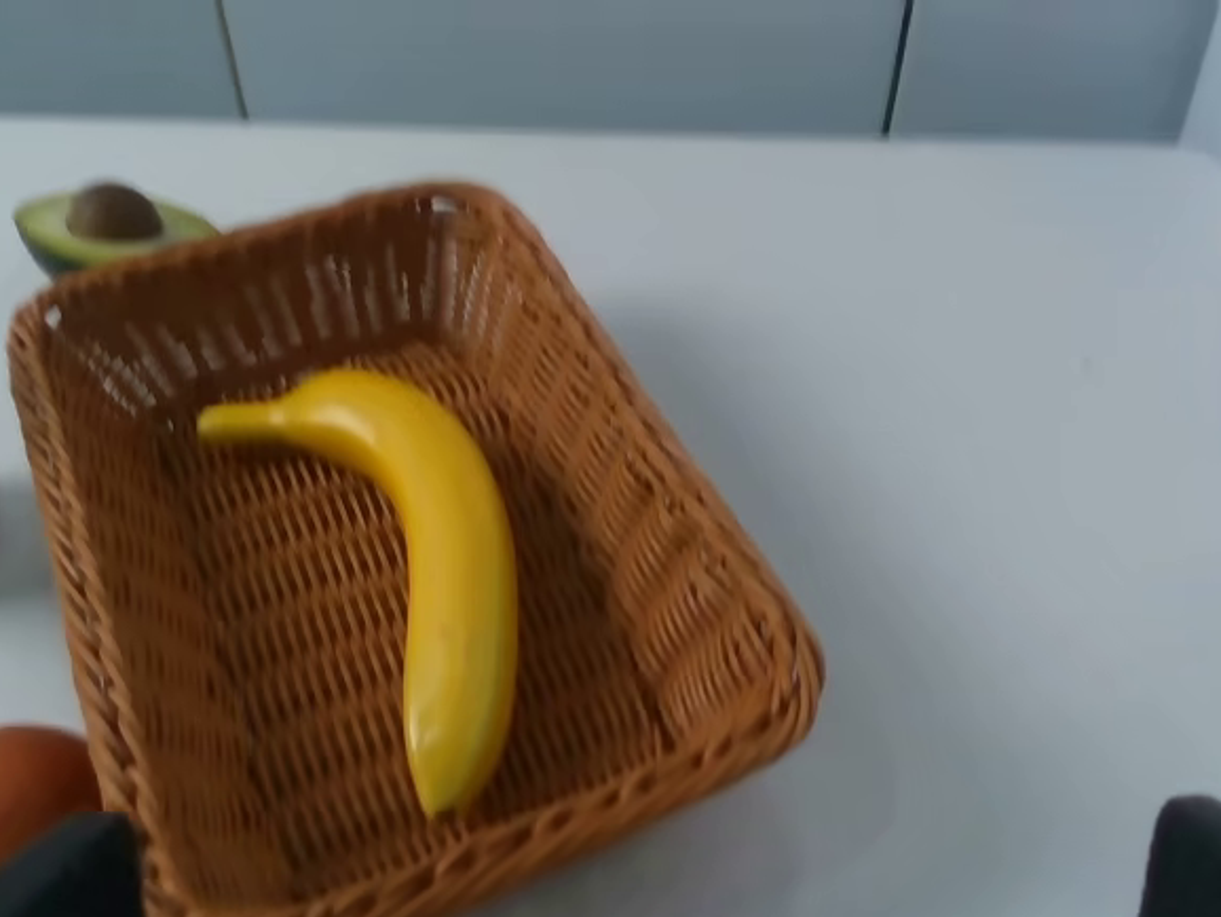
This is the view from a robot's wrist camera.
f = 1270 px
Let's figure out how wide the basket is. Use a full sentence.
The width across the basket works out to 20.2 centimeters.
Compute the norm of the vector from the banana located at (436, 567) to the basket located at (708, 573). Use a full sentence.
The Euclidean distance from the banana to the basket measures 8.9 centimeters.
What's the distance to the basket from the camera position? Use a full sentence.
The depth at the basket is 40.7 centimeters.
